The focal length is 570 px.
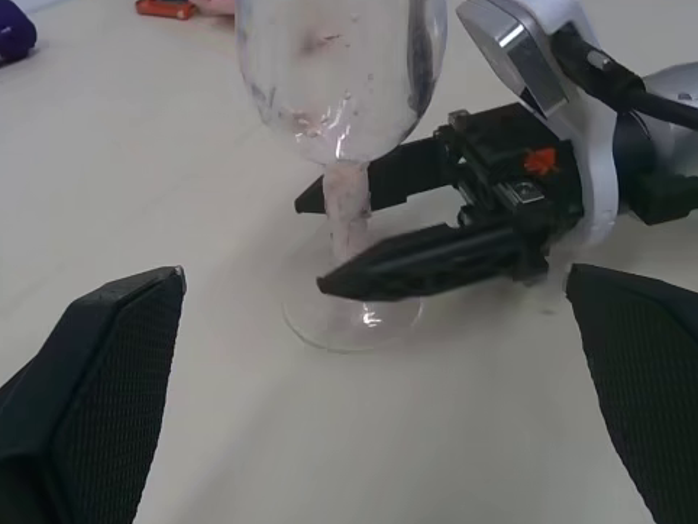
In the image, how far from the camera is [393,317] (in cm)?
25.6

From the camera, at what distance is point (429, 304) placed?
10.28 inches

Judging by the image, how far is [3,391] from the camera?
6.4 centimetres

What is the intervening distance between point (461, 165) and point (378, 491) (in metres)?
0.13

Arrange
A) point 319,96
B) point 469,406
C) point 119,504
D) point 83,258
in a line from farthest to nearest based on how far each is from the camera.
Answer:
point 83,258
point 469,406
point 319,96
point 119,504

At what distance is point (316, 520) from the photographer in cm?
19.3

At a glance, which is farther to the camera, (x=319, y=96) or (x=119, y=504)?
(x=319, y=96)

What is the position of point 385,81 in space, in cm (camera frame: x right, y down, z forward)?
(1.1, -5.4, 16.8)

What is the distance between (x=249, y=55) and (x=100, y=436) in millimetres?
136

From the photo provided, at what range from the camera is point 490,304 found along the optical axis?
259 mm

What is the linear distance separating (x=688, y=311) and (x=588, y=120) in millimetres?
141

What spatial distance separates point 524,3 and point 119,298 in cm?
15.4

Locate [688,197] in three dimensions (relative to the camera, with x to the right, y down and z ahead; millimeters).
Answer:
(127, -24, 216)

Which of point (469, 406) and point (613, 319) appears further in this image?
point (469, 406)

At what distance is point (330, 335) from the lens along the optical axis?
0.25 meters

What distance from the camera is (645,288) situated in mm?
84

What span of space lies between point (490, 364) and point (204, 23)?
1.452ft

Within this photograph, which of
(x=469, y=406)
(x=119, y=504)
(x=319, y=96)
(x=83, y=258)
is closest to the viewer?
(x=119, y=504)

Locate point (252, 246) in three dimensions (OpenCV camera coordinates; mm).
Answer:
(-49, -8, 292)

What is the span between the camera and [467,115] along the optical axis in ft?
0.82

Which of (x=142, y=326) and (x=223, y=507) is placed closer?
(x=142, y=326)

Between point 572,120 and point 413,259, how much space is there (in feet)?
0.25

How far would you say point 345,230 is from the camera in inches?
8.61
